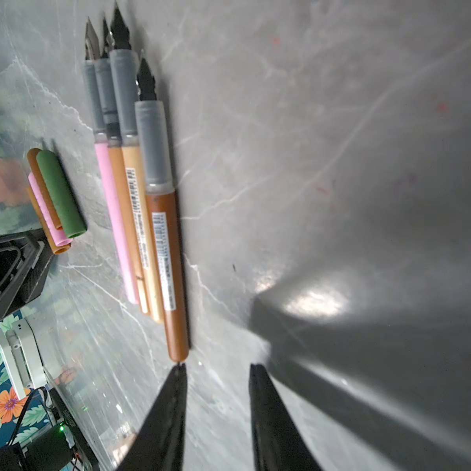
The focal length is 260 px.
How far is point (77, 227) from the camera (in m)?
0.184
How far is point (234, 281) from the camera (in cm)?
9.9
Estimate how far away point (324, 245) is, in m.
0.072
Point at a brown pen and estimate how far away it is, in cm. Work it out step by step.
Position in the image: (149, 108)
Opposite edges: (147, 211), (176, 208)
Size in pixels = sqrt((176 - 147)**2 + (211 - 208)**2) = 29 px
True size ~ 1.1 cm
Depth = focal length * true size / size in pixels = 260 * 1.1 / 29 = 9.9 cm
